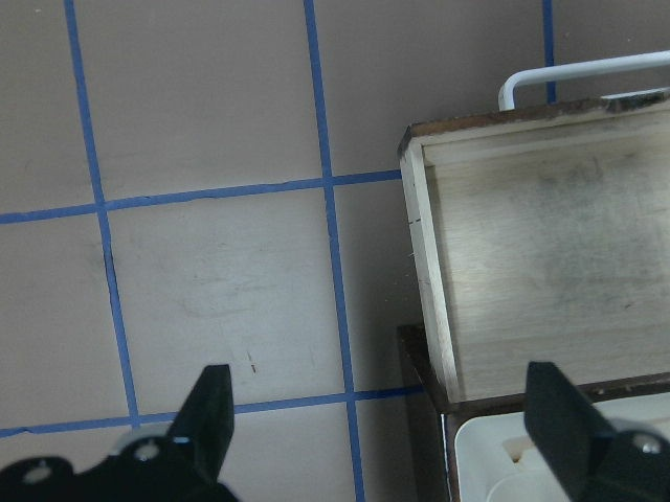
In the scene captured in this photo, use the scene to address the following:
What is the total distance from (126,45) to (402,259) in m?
0.362

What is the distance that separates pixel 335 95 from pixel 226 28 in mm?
130

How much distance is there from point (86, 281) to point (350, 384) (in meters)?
0.305

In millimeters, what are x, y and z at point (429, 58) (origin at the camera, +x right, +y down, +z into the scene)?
(89, -198, 505)

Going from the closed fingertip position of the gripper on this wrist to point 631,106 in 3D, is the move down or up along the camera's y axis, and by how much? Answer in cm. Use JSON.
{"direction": "up", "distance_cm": 14.4}

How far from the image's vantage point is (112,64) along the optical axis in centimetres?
50.2

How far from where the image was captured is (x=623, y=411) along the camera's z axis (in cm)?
30.9

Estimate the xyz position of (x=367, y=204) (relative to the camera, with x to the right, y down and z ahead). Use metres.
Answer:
(0.026, -0.048, 0.520)

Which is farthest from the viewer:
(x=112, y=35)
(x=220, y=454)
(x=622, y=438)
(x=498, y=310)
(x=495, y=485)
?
(x=112, y=35)

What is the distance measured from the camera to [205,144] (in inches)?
20.13

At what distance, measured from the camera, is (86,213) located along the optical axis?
0.517 meters

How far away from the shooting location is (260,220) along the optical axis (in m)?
0.520

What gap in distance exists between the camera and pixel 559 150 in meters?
0.409

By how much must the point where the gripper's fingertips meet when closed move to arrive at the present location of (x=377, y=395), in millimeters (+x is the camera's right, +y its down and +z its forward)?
(26, 123, 381)

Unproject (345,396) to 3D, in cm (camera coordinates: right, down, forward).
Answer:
(0.3, 16.3, 54.0)

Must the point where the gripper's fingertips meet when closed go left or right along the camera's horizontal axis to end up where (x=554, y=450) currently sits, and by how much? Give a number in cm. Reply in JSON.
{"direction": "right", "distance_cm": 4.2}

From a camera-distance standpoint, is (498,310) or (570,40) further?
(570,40)

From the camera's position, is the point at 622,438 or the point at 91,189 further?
the point at 91,189

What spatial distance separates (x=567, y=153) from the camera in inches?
16.11

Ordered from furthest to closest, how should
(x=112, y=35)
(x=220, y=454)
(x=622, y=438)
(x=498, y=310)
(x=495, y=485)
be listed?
(x=112, y=35) → (x=498, y=310) → (x=495, y=485) → (x=220, y=454) → (x=622, y=438)

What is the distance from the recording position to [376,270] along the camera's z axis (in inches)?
20.74

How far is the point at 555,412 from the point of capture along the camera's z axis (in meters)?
0.122

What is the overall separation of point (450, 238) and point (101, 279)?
0.371 metres

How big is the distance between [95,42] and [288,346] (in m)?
0.374

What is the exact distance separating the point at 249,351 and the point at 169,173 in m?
0.209

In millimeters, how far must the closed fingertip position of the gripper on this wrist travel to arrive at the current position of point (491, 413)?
192

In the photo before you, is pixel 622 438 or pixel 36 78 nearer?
pixel 622 438
